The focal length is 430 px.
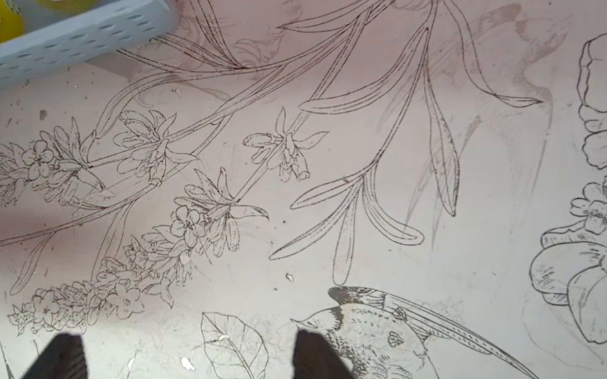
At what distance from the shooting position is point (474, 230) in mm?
268

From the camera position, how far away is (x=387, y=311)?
0.880 ft

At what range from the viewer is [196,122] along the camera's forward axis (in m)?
0.248

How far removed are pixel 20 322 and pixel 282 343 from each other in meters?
0.160

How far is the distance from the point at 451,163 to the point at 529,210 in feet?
0.142

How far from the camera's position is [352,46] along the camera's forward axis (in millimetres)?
253

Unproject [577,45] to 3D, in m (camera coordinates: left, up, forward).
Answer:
(-0.138, 0.073, 0.264)

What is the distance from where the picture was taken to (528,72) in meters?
0.263

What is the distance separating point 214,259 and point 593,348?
0.195 meters

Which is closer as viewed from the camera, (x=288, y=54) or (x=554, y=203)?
(x=288, y=54)

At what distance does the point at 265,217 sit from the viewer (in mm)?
257

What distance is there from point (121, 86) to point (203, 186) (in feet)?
0.250

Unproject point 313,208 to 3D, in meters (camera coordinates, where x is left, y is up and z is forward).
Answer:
(-0.003, -0.009, 0.259)

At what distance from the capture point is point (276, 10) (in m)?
0.246

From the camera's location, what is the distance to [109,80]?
0.240 m

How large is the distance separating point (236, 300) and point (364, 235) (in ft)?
0.261

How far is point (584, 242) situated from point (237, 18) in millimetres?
211

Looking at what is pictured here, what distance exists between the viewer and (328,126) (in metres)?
0.256

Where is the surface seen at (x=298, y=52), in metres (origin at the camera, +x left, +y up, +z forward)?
(0.003, 0.074, 0.250)
